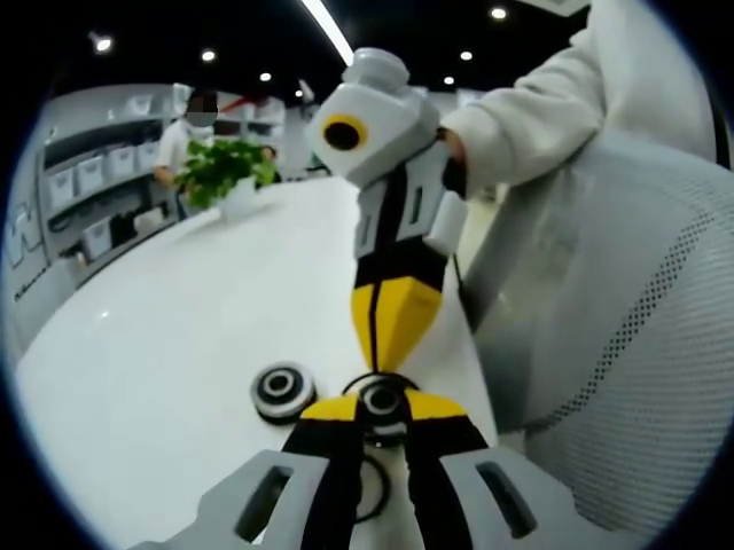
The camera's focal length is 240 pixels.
What's the depth to point <279, 96>? In centimetres, please. Reply in plain English.
=> Depth: 347.1 cm.
The wheel at <381, 399> is how far from the camera? In centimetres, please. Reply in plain English.
=> 12.2 cm or so.
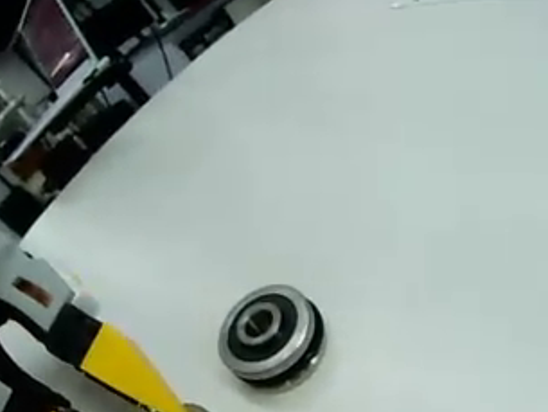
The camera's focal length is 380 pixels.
What's the depth to point <390, 241>? In centimetres, please. Reply in plain English.
=> Depth: 17.3 cm.
Point <15, 65> is how far from the camera? In centimetres, please. Reply in plain English.
=> 417.8 cm or so.
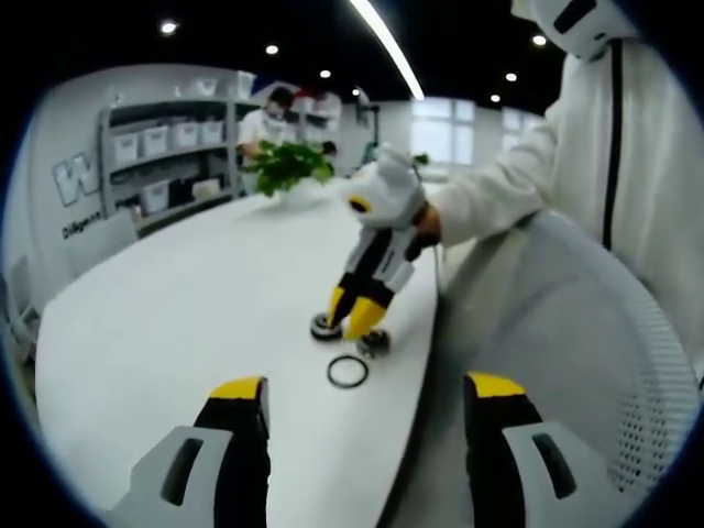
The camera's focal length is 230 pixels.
What's the depth to point <232, 194>? In centimetres, please. Reply in plain English.
=> Depth: 213.8 cm.
Point <201, 136> is how far from the camera? In centimetres, please. Reply in plain English.
=> 161.1 cm or so.
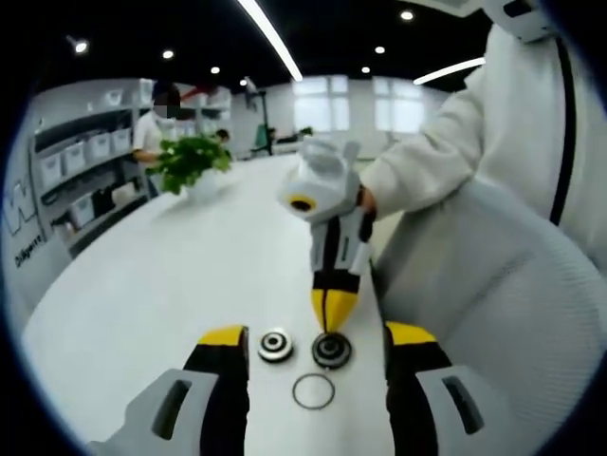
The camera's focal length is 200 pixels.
What's the depth to point <213, 230>? In centimetres, please. Reply in plain English.
=> Depth: 50.8 cm.
Point <246, 237> is how far from the camera? In centimetres, please. Reply in plain English.
=> 45.7 cm or so.
